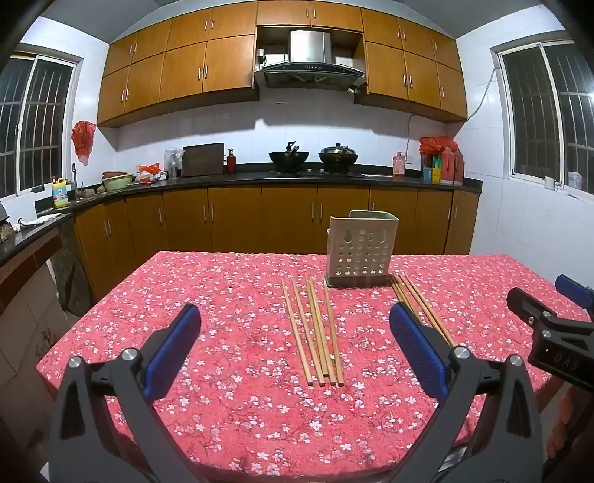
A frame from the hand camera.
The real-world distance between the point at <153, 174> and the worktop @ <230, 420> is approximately 2.30 m.
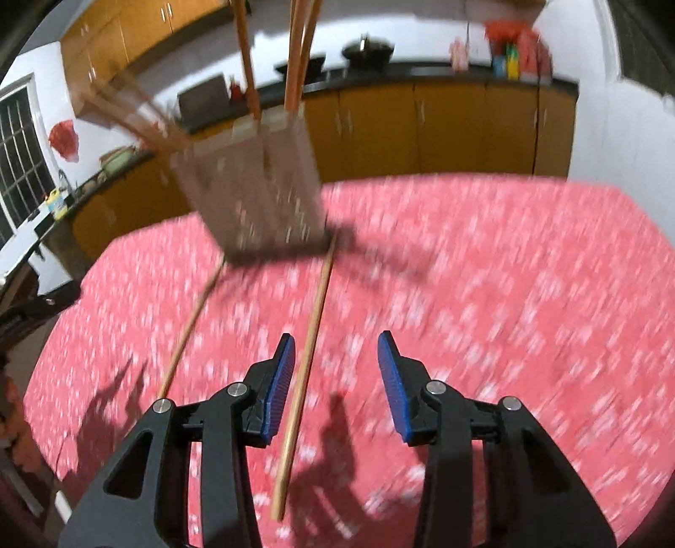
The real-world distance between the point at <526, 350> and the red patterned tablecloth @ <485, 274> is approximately 0.09 m.
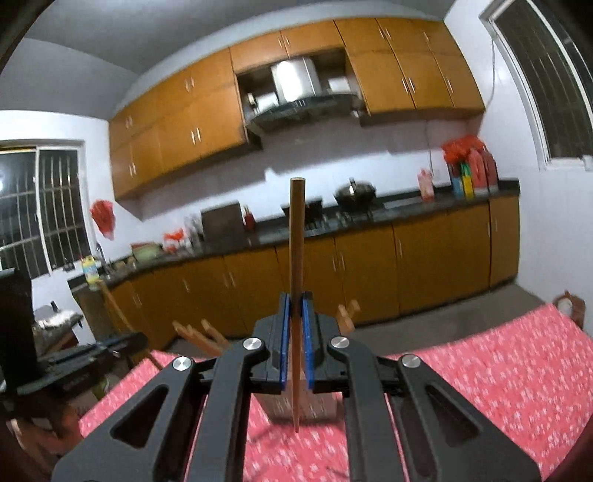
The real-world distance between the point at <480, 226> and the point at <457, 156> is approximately 0.67 m.
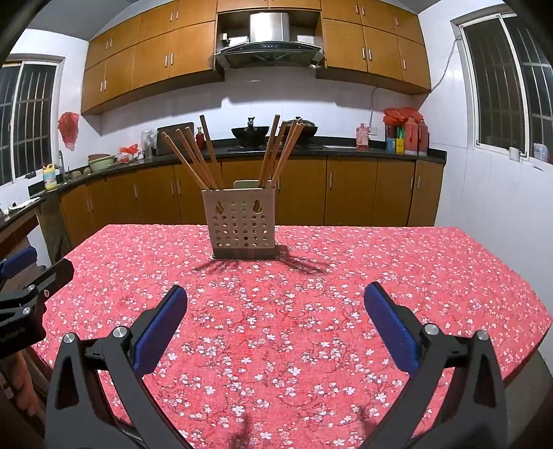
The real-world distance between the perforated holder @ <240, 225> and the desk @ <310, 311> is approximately 0.20 m.
